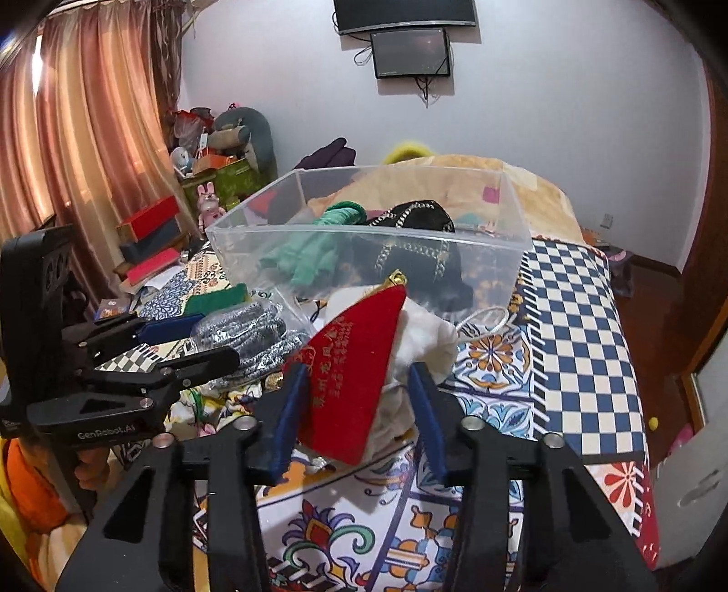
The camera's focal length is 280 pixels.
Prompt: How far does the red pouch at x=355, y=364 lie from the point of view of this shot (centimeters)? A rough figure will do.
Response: About 11 cm from the camera.

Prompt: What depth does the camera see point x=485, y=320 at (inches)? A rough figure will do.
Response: 7 in or so.

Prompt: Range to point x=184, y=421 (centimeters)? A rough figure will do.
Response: Roughly 15 cm from the viewpoint.

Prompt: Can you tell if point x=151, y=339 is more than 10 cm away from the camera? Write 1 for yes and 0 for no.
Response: 1

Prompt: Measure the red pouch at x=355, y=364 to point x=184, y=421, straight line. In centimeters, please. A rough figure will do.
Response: It comes to 13 cm.

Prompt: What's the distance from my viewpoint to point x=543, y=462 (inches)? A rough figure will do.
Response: Somewhere near 2 in.

